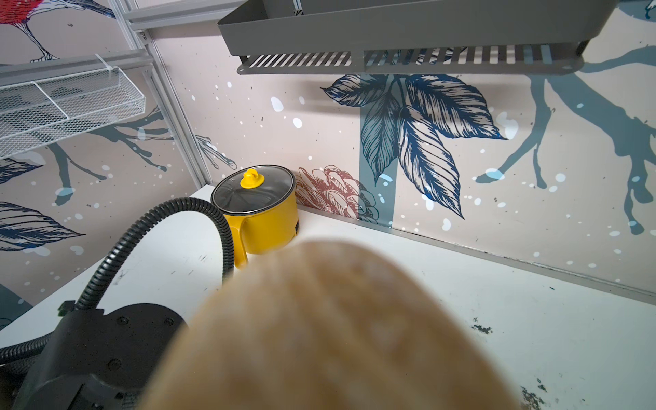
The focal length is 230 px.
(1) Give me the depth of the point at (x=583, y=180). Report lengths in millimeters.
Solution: Close to 358 mm.
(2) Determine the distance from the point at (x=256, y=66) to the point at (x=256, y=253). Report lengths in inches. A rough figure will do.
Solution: approx 13 in
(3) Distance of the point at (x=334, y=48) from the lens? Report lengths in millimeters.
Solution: Close to 262 mm.
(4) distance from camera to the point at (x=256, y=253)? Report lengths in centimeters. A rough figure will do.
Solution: Roughly 50 cm from the viewpoint.
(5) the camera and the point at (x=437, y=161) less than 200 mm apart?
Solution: No
